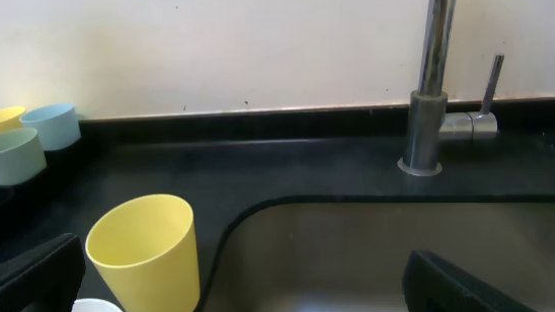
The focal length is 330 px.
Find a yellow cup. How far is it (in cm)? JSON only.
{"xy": [140, 242], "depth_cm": 26.8}
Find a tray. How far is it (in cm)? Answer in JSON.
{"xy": [0, 210], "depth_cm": 36.6}
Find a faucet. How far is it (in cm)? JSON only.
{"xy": [432, 126], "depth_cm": 36.6}
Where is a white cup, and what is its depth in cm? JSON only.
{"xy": [90, 305], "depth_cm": 17.0}
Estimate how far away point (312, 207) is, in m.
0.347
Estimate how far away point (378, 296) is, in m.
0.322
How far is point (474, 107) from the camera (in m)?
0.452
